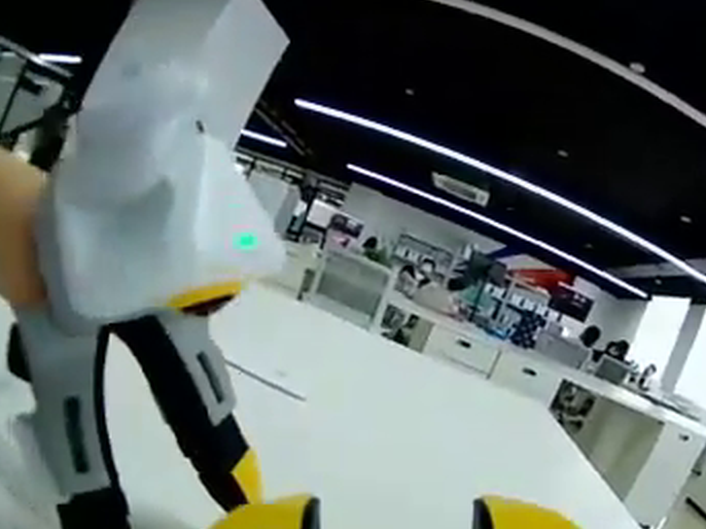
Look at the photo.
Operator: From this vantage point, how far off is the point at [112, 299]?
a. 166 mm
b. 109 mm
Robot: b.
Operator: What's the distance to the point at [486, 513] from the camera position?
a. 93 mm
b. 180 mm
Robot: a.
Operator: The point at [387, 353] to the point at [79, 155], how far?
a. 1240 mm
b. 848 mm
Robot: b.
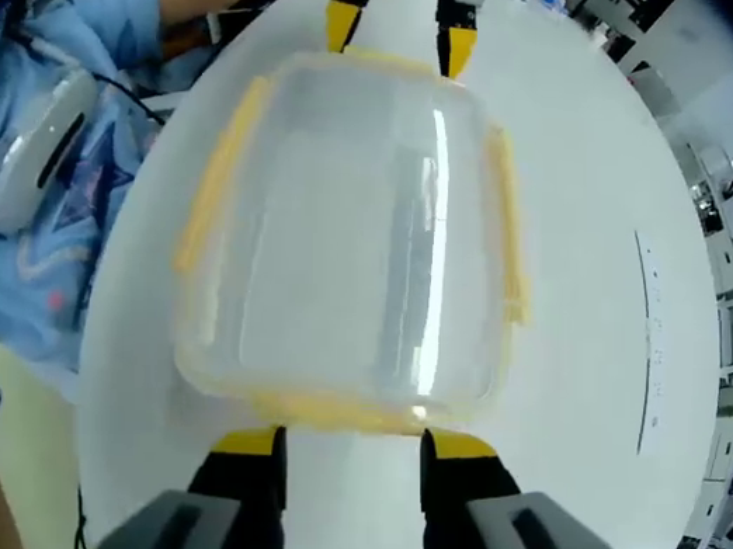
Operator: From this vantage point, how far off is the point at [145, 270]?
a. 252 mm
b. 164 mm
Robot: b.
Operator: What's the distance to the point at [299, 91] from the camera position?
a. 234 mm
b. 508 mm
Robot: a.
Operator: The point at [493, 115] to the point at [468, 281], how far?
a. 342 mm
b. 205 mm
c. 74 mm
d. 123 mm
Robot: b.
